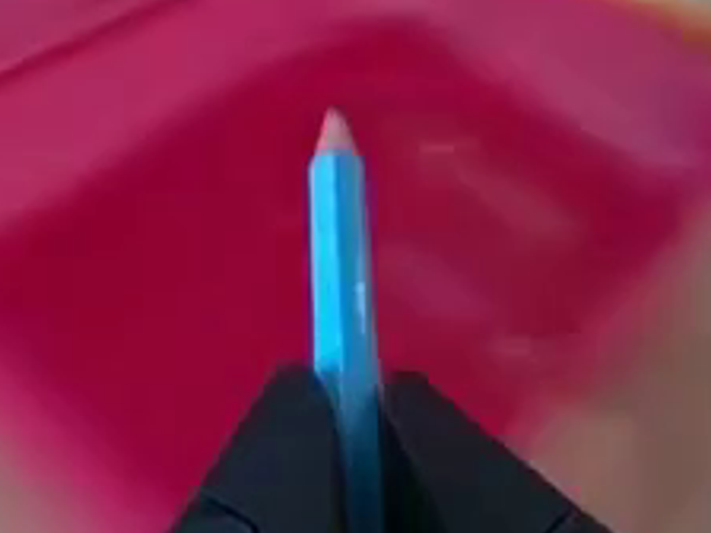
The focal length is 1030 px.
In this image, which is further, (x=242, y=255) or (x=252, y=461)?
(x=242, y=255)

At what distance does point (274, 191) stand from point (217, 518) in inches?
7.90

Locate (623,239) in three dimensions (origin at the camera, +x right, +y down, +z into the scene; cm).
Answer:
(7.5, -0.8, 29.6)

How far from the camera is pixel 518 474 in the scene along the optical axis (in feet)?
0.27

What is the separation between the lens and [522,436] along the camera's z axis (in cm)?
24.3

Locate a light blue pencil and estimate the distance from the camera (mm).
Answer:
[341,277], 109 mm

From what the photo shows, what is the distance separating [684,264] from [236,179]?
5.05 inches

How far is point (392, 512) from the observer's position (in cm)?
8.9

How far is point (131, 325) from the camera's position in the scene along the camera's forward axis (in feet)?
0.76

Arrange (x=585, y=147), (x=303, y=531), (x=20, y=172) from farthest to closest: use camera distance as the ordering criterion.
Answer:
1. (x=585, y=147)
2. (x=20, y=172)
3. (x=303, y=531)

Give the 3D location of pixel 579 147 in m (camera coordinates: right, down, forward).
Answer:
(0.067, -0.036, 0.317)

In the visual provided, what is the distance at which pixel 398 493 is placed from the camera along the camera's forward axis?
8.8 centimetres

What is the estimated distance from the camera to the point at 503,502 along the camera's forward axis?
0.08 metres

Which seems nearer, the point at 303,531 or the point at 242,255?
the point at 303,531

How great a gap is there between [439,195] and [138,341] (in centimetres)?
9.9

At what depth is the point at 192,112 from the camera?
0.927 feet

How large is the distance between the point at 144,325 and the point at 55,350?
2.1cm

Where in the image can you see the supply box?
[296, 141]

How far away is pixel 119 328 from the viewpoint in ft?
0.75
